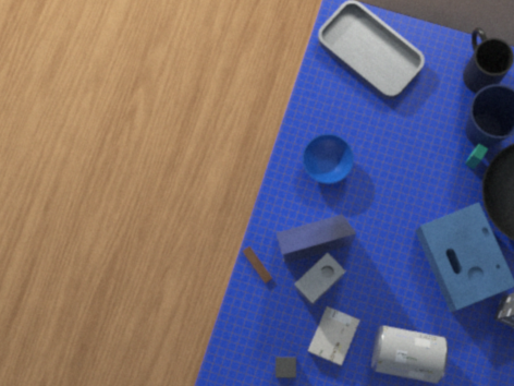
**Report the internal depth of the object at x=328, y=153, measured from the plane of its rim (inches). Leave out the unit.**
1.1

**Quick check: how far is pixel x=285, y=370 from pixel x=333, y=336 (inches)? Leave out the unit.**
3.8

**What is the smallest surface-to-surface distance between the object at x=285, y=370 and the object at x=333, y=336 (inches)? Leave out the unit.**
0.9

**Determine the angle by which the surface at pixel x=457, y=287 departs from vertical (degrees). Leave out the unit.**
90

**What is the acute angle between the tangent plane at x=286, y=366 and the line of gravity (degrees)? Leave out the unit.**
90

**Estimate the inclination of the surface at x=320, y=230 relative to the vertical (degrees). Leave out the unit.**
28

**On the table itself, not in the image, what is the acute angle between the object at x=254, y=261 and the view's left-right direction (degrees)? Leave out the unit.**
55

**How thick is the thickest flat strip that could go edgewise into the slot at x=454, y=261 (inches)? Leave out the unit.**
0.6

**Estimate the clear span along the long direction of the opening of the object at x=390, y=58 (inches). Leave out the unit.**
6.8

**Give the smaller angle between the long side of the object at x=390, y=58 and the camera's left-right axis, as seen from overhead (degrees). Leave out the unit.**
42

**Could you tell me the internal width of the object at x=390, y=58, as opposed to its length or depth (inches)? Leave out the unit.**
3.6

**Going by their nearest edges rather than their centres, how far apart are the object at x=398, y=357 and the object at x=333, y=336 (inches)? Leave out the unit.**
1.3

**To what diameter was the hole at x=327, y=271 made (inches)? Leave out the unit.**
0.8

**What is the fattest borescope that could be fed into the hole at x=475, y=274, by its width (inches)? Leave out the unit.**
1.0

